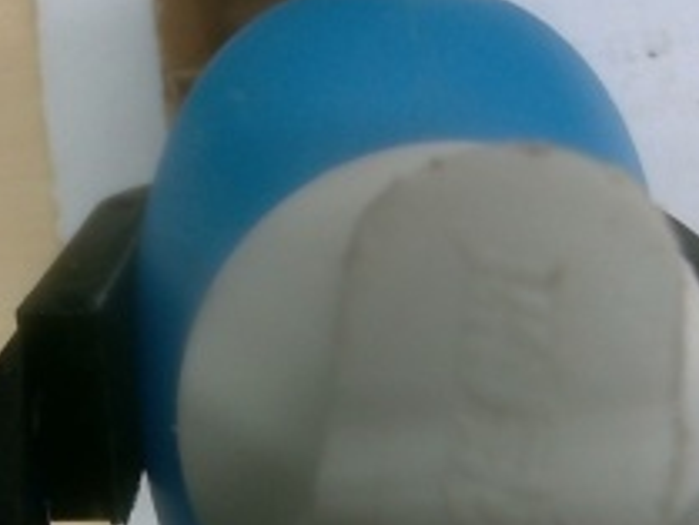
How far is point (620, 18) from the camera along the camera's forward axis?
0.425 m

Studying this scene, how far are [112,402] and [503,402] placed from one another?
44mm

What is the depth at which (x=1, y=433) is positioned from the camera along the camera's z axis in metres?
0.067

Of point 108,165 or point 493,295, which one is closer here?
point 493,295

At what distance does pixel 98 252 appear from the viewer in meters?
0.089

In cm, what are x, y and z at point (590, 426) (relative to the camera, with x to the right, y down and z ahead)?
(1.9, 1.3, 6.1)

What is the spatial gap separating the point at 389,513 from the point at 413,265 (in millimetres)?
20

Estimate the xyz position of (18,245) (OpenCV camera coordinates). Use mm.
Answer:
(-220, -11, 469)

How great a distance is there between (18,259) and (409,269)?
0.466m

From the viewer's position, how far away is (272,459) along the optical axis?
2.46 inches

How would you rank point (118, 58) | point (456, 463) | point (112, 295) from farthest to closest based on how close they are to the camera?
1. point (118, 58)
2. point (112, 295)
3. point (456, 463)

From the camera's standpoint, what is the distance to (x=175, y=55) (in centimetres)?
27.8

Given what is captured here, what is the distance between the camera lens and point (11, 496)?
6.0 centimetres

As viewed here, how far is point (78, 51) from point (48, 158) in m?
0.073

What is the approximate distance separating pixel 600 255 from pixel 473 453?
0.020 metres

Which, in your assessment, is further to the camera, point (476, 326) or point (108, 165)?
point (108, 165)

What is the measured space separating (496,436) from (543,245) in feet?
0.053

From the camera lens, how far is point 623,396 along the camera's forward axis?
6.2 cm

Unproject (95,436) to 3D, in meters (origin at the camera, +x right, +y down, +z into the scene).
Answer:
(-0.028, 0.019, 0.080)

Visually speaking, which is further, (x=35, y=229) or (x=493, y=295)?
(x=35, y=229)

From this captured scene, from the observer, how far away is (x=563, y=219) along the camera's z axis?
63 mm

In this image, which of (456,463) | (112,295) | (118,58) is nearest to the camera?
(456,463)

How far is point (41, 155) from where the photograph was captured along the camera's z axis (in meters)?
0.463
